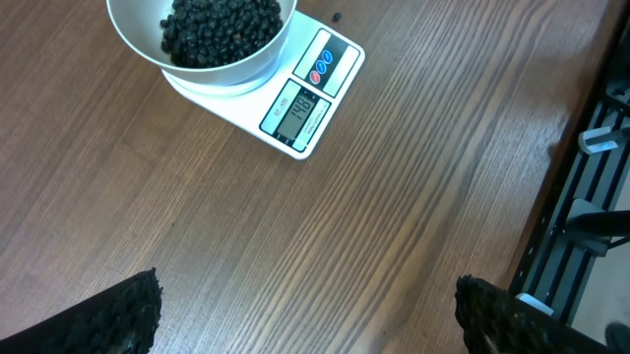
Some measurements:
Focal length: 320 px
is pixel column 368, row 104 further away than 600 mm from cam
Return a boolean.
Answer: false
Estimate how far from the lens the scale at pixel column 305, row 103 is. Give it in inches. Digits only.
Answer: 13.9
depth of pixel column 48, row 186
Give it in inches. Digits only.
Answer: 13.5
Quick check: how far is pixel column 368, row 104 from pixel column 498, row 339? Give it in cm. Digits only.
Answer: 32.2
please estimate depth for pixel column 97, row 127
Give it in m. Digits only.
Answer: 0.355
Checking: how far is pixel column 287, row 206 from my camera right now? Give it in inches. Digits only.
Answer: 13.8
